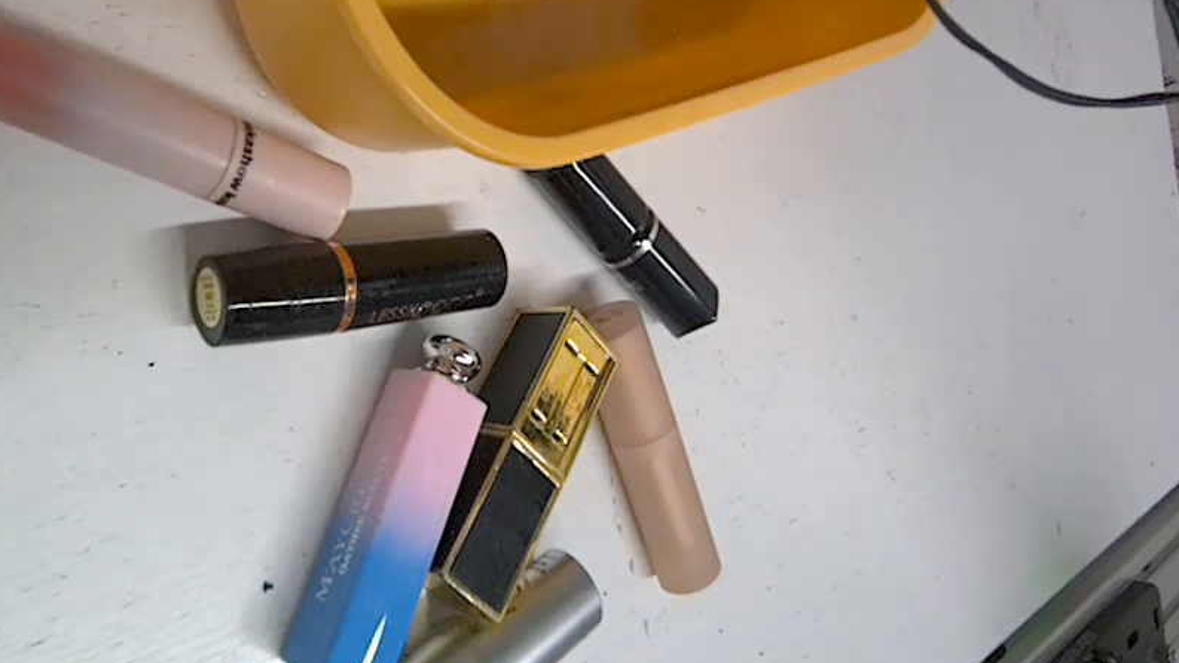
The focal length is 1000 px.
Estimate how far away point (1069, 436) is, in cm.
51.1
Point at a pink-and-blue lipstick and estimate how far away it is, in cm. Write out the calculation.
Position in the image: (385, 526)
Edge pixels: (333, 514), (434, 549)
Apparent span = sqrt((434 - 333)^2 + (549 - 514)^2) = 107 px
Actual span ≈ 2.5 cm
Distance = focal length * actual span / apparent span = 1000 * 2.5 / 107 = 23.4 cm
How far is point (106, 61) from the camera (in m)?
0.20
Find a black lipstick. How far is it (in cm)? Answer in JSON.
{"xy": [348, 286], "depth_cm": 22.8}
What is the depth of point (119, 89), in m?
0.20
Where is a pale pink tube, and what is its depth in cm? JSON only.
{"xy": [133, 103], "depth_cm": 20.3}
